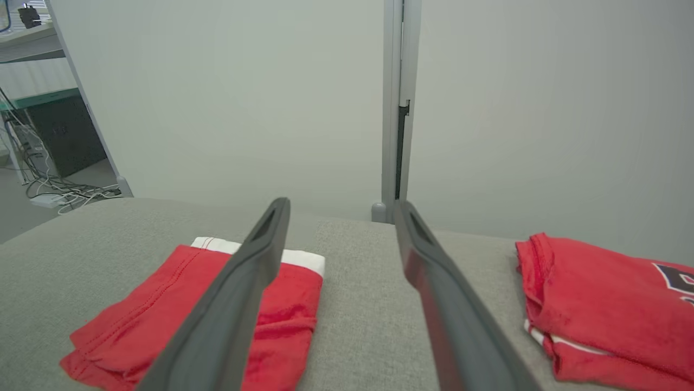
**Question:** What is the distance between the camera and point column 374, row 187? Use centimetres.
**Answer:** 69 centimetres.

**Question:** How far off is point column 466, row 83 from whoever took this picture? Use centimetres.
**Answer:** 53 centimetres.

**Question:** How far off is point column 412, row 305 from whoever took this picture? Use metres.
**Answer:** 0.26 metres.

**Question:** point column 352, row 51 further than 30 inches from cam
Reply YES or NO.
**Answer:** NO.

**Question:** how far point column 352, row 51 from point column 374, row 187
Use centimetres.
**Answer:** 32 centimetres.

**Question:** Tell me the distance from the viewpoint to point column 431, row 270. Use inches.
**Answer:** 3 inches.

